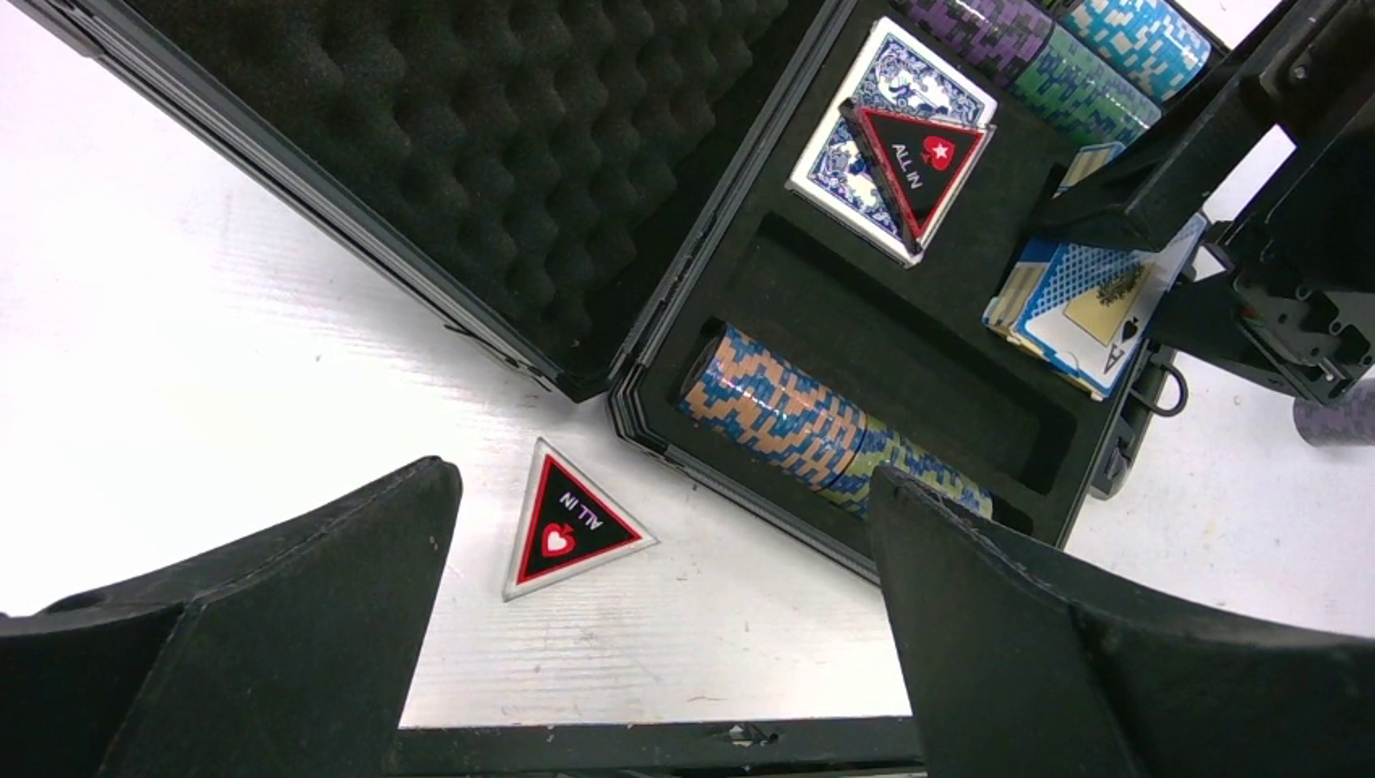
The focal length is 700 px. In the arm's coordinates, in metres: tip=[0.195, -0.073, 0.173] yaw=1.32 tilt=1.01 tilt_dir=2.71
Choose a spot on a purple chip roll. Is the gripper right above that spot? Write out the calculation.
Purple chip roll: at (994, 31)
Going straight down, the gripper lands at: (571, 473)
Gap right in the picture ≈ 0.173 m
Gap up in the picture ≈ 0.195 m
Picture right, in the arm's axes = (cos(yaw), sin(yaw)) = (cos(1.32), sin(1.32)) = (0.248, 0.969)
Picture up, in the arm's axes = (-sin(yaw), cos(yaw)) = (-0.969, 0.248)
Move = gap right * picture right + gap up * picture up = 0.173 * (0.248, 0.969) + 0.195 * (-0.969, 0.248) = (-0.146, 0.216) m
Target = tip + move = (0.195, -0.073) + (-0.146, 0.216) = (0.049, 0.143) m
Distance to move = sqrt((-0.146)^2 + 0.216^2) = 0.261 m
Lined up (within 0.02 m)? 0.261 >= 0.02, so no
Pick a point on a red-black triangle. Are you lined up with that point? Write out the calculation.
Red-black triangle: at (579, 530)
Going straight down, the gripper lands at: (571, 473)
Gap right in the picture ≈ 0.004 m
Gap up in the picture ≈ -0.025 m
Picture right, in the arm's axes = (cos(yaw), sin(yaw)) = (cos(1.32), sin(1.32)) = (0.248, 0.969)
Picture up, in the arm's axes = (-sin(yaw), cos(yaw)) = (-0.969, 0.248)
Move = gap right * picture right + gap up * picture up = 0.004 * (0.248, 0.969) + (-0.025) * (-0.969, 0.248) = (0.025, -0.002) m
Target = tip + move = (0.195, -0.073) + (0.025, -0.002) = (0.220, -0.075) m
Distance to move = sqrt(0.025^2 + (-0.002)^2) = 0.025 m
Lined up (within 0.02 m)? 0.025 >= 0.02, so no
